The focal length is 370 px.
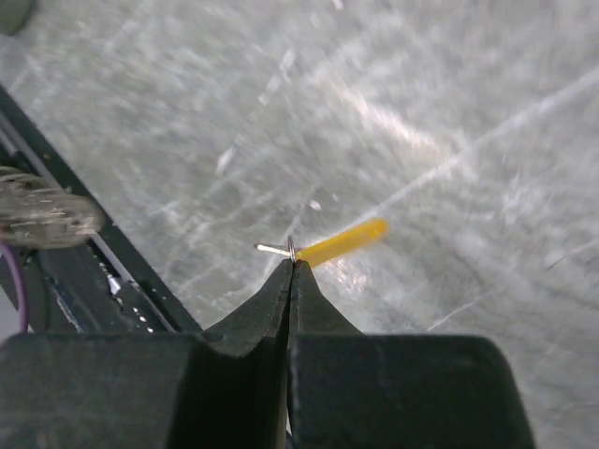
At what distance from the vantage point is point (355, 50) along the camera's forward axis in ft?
0.807

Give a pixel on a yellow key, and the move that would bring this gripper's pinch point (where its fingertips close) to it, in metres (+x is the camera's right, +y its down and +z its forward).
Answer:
(343, 241), offset (0.029, -0.006, 0.092)

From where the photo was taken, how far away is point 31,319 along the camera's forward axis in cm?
37.8

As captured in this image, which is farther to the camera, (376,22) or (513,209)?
(376,22)

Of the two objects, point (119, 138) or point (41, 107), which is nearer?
point (119, 138)

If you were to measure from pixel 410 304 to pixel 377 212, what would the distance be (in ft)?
0.194

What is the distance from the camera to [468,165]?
8.31 inches

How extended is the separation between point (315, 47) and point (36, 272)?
361 mm

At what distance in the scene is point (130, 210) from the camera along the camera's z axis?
1.095ft

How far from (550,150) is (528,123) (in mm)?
18

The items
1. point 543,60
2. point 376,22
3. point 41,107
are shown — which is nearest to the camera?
point 543,60

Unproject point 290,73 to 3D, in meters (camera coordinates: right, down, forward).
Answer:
(-0.012, -0.109, 0.267)

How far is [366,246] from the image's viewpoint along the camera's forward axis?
23.5 cm

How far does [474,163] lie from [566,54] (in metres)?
0.071

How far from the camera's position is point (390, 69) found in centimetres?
23.5

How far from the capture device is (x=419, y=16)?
0.749ft

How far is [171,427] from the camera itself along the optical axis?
1.18 inches

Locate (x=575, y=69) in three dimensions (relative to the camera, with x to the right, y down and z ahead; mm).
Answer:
(141, -80, 191)
